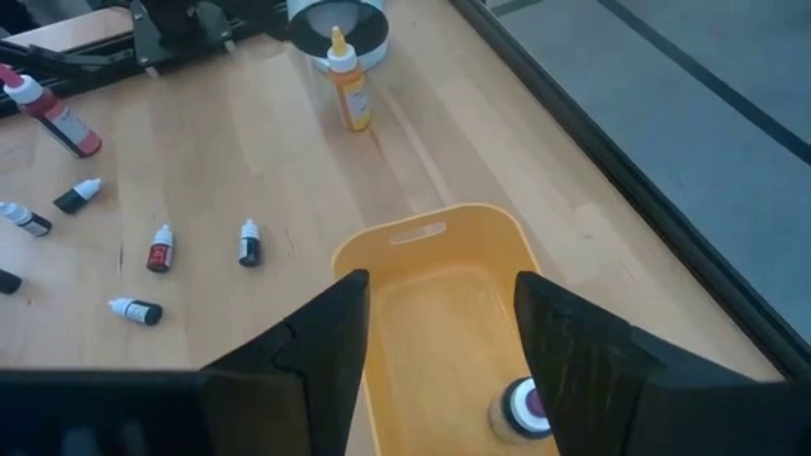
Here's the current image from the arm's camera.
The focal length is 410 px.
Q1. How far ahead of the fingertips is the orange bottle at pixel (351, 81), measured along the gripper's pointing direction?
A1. about 34.1 centimeters

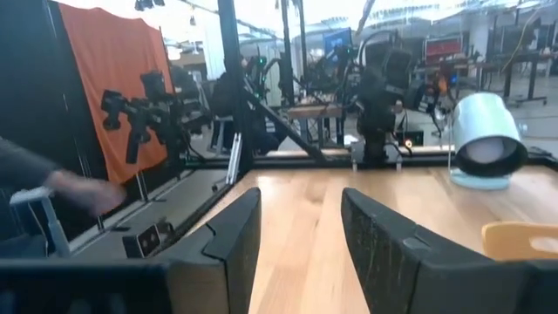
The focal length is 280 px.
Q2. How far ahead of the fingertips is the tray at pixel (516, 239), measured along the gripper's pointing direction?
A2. about 15.2 centimeters

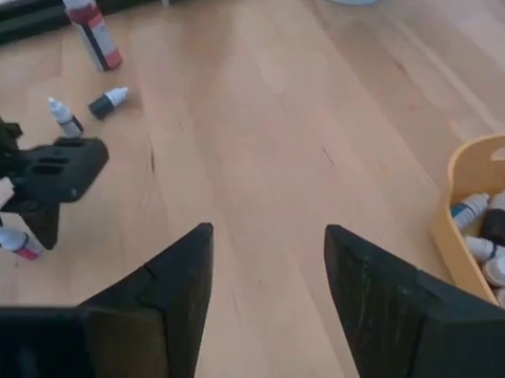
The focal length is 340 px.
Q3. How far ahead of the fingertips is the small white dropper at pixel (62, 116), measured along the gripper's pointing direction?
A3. about 25.9 centimeters

